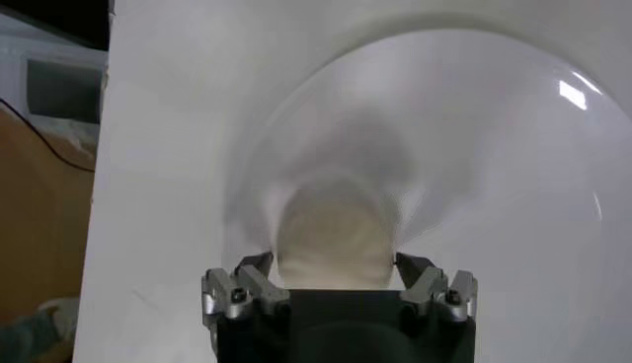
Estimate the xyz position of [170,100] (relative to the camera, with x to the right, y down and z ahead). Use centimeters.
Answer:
(-11.2, -6.4, 24.5)

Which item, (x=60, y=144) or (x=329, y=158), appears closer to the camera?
(x=329, y=158)

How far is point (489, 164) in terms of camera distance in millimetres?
246

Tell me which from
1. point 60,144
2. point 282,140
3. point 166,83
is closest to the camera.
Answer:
point 282,140

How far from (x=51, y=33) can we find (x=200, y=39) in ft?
2.118

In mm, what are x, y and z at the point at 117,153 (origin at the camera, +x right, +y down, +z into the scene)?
(-153, -24, 245)

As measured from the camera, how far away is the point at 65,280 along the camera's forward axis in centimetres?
99.2

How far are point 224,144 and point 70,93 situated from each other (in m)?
0.732

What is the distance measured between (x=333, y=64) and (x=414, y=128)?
7.6 cm

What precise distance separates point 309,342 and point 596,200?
0.810 feet

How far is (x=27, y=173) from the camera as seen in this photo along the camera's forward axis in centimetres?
97.1

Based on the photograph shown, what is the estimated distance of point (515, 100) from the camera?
0.237 meters

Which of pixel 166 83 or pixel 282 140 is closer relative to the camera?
pixel 282 140

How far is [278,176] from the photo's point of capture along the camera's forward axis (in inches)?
9.02

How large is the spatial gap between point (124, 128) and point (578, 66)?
35.2 centimetres

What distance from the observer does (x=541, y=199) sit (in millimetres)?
248

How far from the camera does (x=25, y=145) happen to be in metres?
0.965

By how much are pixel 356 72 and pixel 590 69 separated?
0.618 ft

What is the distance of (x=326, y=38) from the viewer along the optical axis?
0.246 m

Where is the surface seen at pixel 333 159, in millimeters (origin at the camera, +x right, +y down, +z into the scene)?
(10, -19, 238)

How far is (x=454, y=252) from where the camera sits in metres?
0.249

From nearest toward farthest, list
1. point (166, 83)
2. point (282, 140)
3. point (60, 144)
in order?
point (282, 140), point (166, 83), point (60, 144)

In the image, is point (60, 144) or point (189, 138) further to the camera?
point (60, 144)
